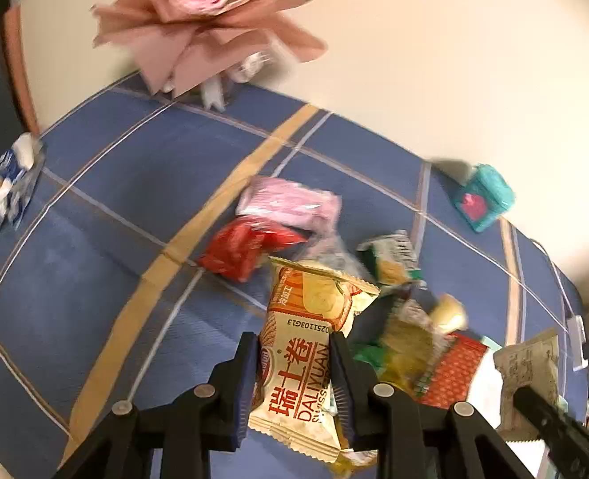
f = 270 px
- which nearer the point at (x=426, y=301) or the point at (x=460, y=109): the point at (x=426, y=301)
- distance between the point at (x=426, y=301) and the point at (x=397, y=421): 10.1 inches
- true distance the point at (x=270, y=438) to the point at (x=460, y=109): 20.5 inches
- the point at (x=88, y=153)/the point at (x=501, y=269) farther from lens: the point at (x=501, y=269)
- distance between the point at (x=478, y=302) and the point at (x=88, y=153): 22.9 inches
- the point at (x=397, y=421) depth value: 2.2 inches
